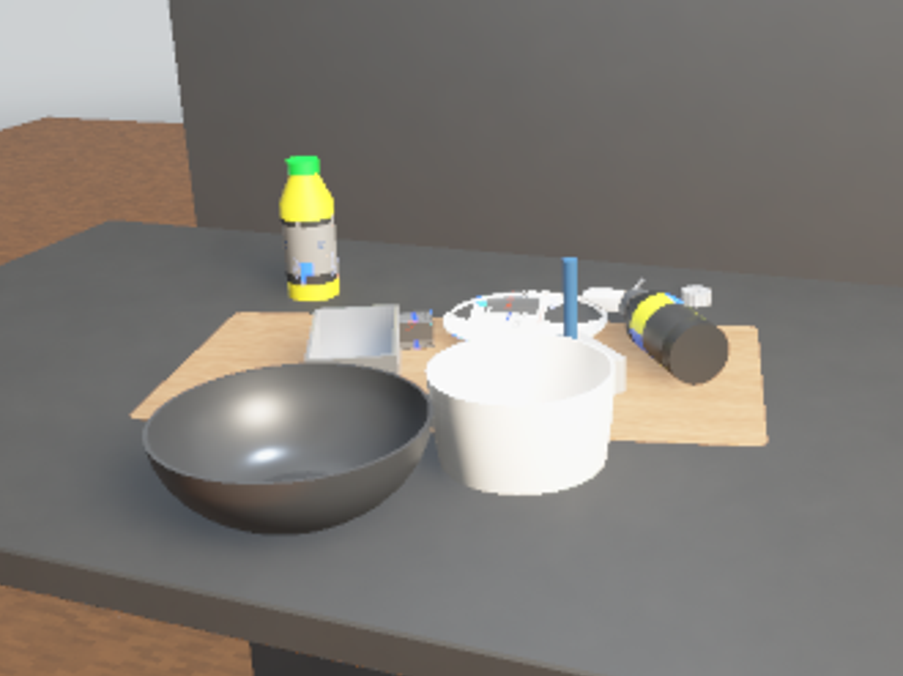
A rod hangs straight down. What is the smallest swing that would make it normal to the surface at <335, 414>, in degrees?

54 degrees

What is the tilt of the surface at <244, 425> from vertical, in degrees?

37 degrees

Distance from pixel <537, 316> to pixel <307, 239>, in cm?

23.3cm

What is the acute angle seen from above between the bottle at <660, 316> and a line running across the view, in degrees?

75 degrees

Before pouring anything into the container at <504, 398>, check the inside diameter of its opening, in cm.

12.5cm

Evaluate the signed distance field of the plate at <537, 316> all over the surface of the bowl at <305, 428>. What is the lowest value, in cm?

19.1cm

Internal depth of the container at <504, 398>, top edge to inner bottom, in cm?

6.4cm

